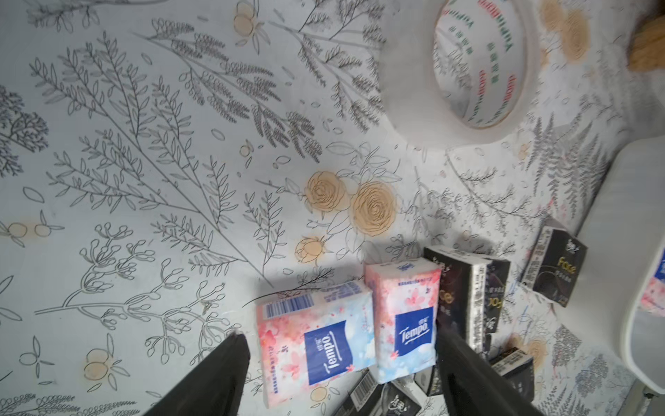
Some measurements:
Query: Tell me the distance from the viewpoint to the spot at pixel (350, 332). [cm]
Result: 15.2
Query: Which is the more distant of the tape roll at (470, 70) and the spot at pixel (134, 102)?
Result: tape roll at (470, 70)
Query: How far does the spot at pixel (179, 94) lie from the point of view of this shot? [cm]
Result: 13.4
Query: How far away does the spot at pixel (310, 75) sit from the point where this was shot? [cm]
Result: 15.5
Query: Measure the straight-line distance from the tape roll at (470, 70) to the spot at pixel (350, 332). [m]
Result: 0.211
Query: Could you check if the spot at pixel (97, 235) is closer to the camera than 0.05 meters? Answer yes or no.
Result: No
